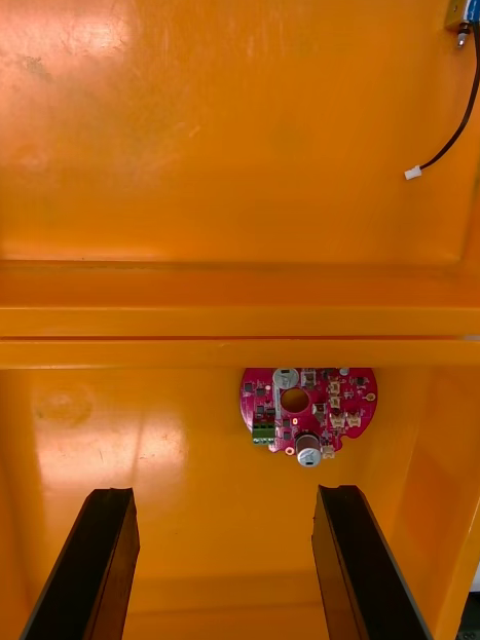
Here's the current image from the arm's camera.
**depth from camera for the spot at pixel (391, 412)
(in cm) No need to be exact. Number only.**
29

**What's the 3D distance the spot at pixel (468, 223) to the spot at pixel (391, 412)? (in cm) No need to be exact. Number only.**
14

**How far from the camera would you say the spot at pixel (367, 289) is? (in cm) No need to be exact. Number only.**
22

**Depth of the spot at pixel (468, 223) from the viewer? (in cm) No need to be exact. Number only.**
25

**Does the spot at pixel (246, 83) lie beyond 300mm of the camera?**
No

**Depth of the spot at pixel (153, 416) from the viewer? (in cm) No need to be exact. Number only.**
28

